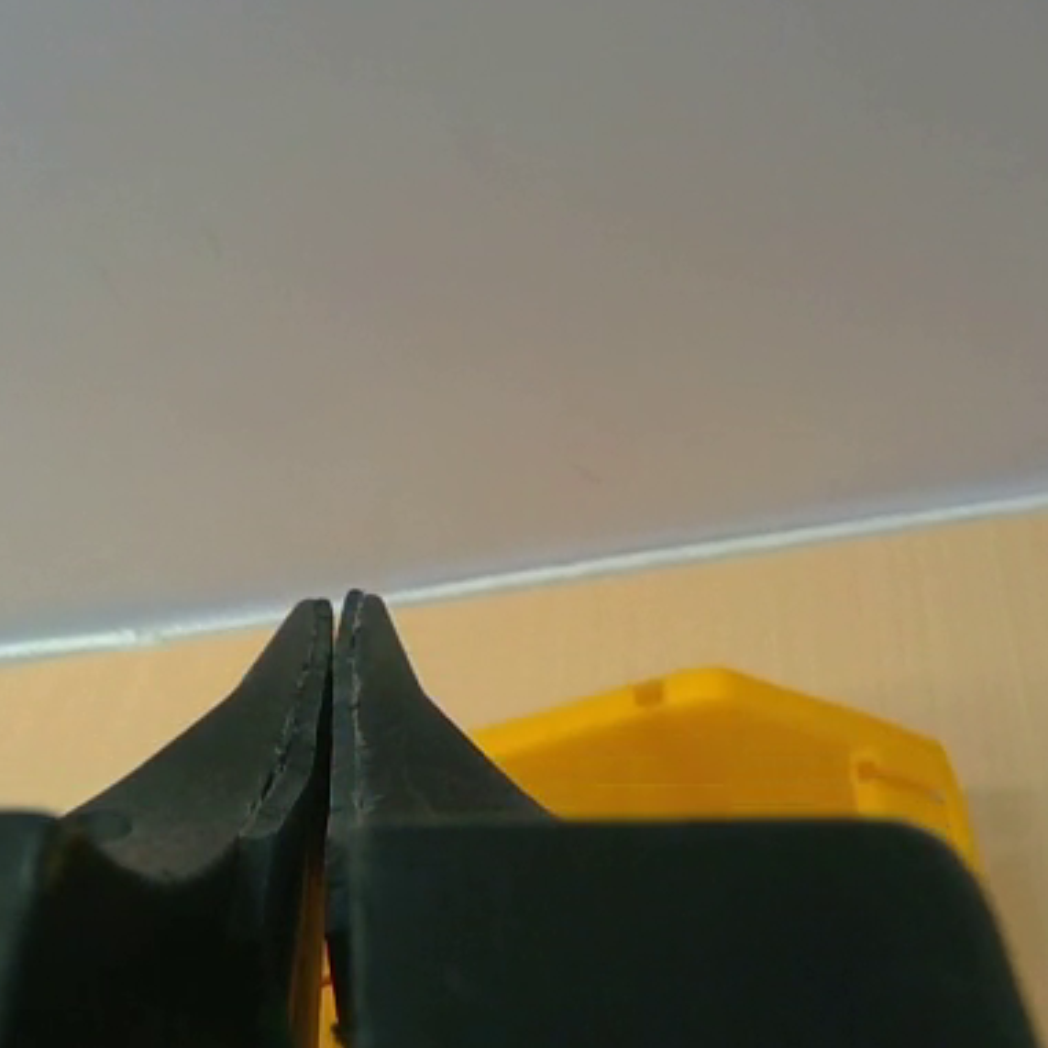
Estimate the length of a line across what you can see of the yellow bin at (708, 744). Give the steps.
Physical span ~ 10.6 cm
Edges: (497, 724), (956, 780)
Apparent span = sqrt((956 - 497)**2 + (780 - 724)**2) = 462 px
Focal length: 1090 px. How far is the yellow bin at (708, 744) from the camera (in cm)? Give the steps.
Distance from the camera = focal length * physical span / apparent span = 1090 * 10.6 / 462 = 25.0 cm
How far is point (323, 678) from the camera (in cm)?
11.0
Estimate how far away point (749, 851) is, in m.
0.033
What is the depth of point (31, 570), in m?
0.466
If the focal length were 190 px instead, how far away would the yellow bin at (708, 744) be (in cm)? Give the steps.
Distance from the camera = focal length * physical span / apparent span = 190 * 10.6 / 462 = 4.4 cm
